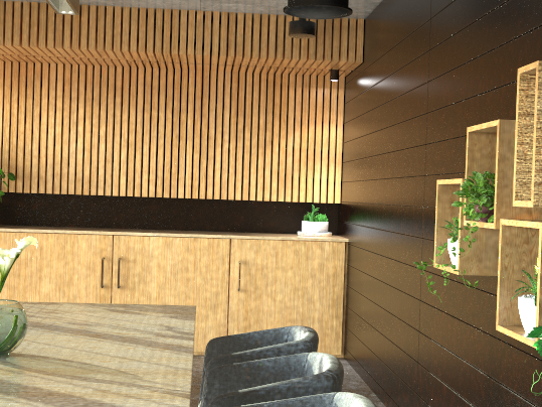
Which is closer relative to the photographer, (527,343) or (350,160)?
(527,343)

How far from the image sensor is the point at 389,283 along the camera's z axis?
288 inches

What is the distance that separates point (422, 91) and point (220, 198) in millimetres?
4167

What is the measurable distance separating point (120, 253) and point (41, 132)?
5.53 feet

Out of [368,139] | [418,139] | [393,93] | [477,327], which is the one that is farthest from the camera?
[368,139]

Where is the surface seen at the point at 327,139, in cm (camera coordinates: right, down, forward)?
(63, -72, 1005)

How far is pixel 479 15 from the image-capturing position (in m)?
5.14

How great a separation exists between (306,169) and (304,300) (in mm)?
1625

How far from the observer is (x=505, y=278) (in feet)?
12.8

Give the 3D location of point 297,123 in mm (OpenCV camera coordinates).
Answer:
(294, -897, 10018)

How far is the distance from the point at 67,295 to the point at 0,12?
9.53 ft

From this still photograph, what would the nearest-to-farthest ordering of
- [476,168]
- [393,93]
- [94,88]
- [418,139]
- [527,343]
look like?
[527,343]
[476,168]
[418,139]
[393,93]
[94,88]

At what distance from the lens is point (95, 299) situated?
928 cm

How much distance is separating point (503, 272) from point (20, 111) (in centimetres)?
711

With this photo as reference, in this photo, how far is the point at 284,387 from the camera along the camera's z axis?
3.89m

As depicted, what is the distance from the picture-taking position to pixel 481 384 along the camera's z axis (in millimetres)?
4871

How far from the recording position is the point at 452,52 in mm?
5688

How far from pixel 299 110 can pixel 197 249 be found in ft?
6.52

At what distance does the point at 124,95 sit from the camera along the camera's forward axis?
9875 millimetres

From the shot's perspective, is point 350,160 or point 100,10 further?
point 350,160

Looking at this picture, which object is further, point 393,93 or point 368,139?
point 368,139

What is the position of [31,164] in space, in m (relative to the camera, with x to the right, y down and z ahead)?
(-2.68, -0.43, 10.01)

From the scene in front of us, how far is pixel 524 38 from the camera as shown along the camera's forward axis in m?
4.39
